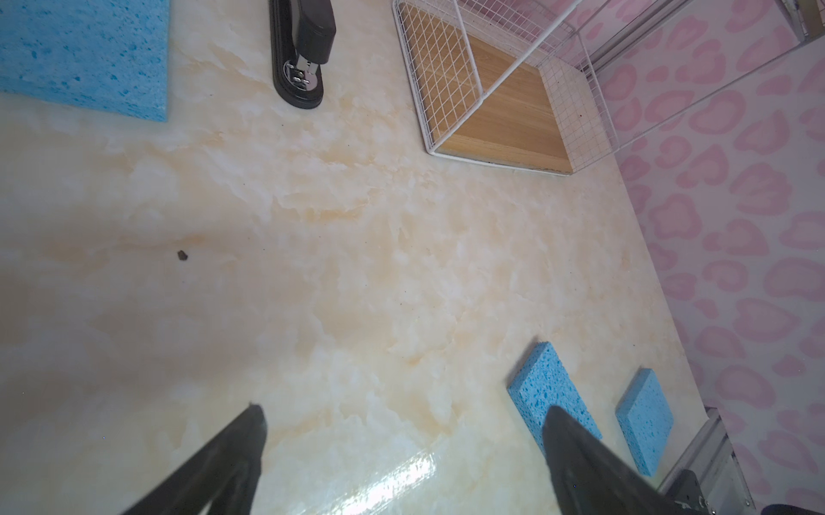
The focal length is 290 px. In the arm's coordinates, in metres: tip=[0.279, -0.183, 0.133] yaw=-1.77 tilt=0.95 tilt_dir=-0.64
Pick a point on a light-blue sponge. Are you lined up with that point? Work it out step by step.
Light-blue sponge: pixel (84, 52)
Going straight down, the gripper lands at: (303, 399)
Offset right in the image ≈ -0.151 m
Offset up in the image ≈ 0.183 m
Image right, in the arm's axes = (cos(yaw), sin(yaw)) = (cos(-1.77), sin(-1.77)) = (-0.198, -0.980)
Image up, in the arm's axes = (-sin(yaw), cos(yaw)) = (0.980, -0.198)
Move = offset right × image right + offset up × image up = -0.151 × (-0.198, -0.980) + 0.183 × (0.980, -0.198) = (0.209, 0.112) m
Target = tip + move = (0.279, -0.183) + (0.209, 0.112) = (0.488, -0.071) m
Distance to move = √(0.209² + 0.112²) = 0.237 m
Lined up (within 0.02 m)? 0.237 ≥ 0.02, so no
